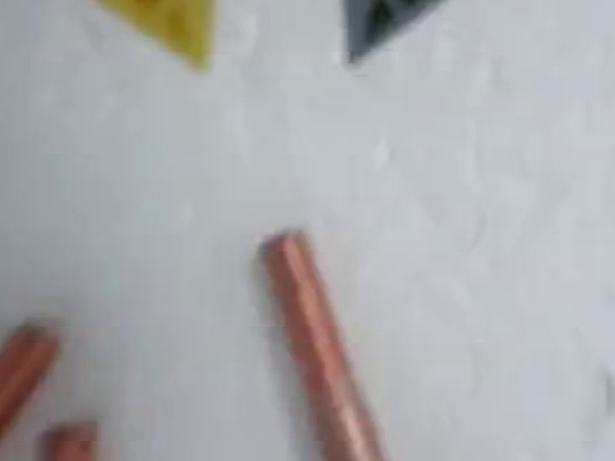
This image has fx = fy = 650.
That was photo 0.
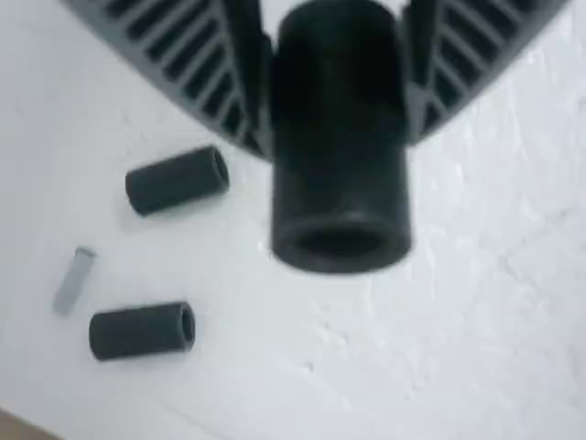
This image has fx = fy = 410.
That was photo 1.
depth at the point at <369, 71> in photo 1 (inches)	4.5
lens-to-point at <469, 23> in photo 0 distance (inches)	8.9
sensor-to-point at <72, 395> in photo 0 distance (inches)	8.9
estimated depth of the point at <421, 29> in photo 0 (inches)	8.9
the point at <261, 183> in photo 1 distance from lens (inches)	12.0
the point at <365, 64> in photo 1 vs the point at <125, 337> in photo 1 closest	point at <365, 64> in photo 1
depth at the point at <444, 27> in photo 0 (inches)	8.9
